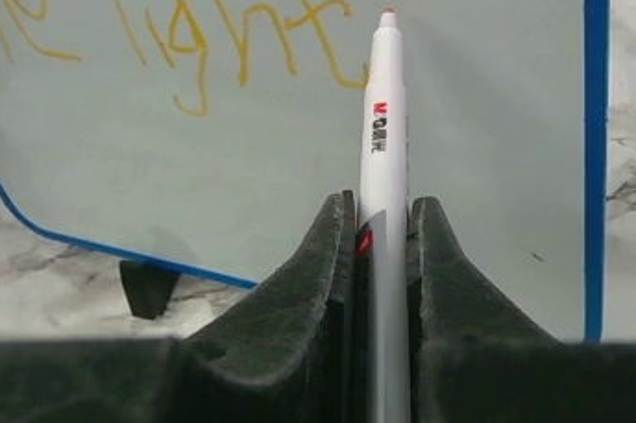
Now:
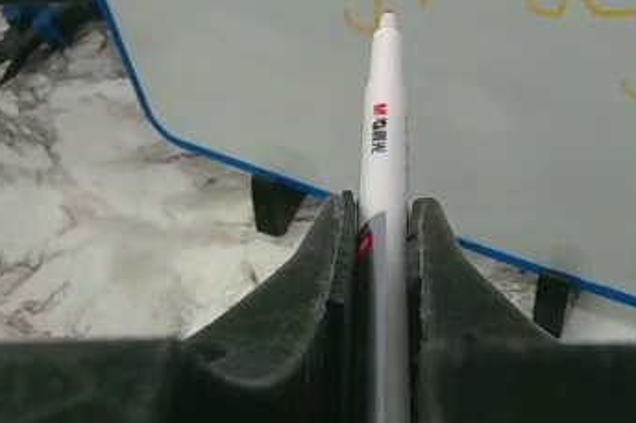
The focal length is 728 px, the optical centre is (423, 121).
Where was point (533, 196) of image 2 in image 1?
hidden
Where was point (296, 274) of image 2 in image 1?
on the gripper
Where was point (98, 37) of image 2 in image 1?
out of view
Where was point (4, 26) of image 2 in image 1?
out of view
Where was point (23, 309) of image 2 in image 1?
out of view
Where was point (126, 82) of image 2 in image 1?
out of view
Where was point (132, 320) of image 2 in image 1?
out of view
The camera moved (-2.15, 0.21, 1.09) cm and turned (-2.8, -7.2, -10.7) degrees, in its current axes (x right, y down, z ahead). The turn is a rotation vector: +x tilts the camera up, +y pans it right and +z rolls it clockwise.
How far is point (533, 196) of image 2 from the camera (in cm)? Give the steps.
Match in image 1: hidden, so can't triangulate
Estimated depth ≈ 26.4 cm
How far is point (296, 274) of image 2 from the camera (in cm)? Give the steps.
Match in image 1: it moves with the camera, so can't triangulate
Estimated depth ≈ 10.3 cm
